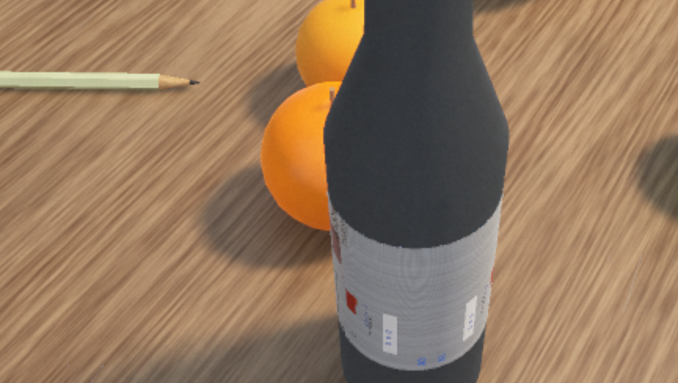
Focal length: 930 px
How far apart, point to point, are point [463, 255] and the pencil at [74, 80]?
=> 29.4 centimeters
Between point [40, 280] and the bottle at [416, 145], which is further from where the shot was taken?
=> Point [40, 280]
How far back is the pencil at [74, 80] relative to point [388, 198], as seen by the camera?
=> 23.6 centimeters
Could you estimate how far point [198, 281] is from the camera?
=> 43.4 centimeters
Depth to point [490, 55], please.
=> 52.7 centimeters
Distance of the bottle at [416, 145] relative to point [145, 2]?
=> 35.1 centimeters
Is it point [145, 2] or point [463, 255] that's closer to the camera?
=> Point [463, 255]
Range to point [465, 13]?
=> 25.1 centimeters
